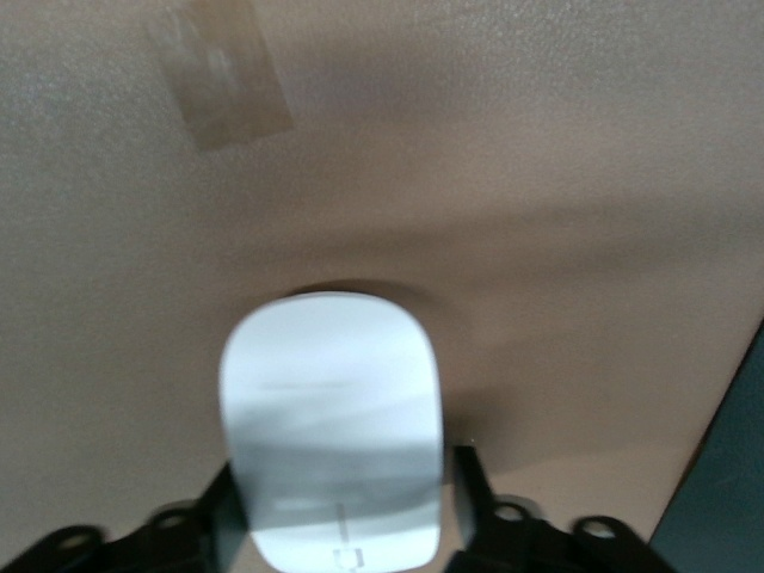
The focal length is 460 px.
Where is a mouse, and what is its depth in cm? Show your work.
Pixel: (331, 430)
Endpoints: (225, 432), (442, 432)
Size in the image = 442 - 225 = 217 px
True size ≈ 6.0 cm
Depth = focal length × true size / size in the image = 460 × 6.0 / 217 = 12.7 cm
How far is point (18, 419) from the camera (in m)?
0.141
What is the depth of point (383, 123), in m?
0.107
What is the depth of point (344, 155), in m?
0.110
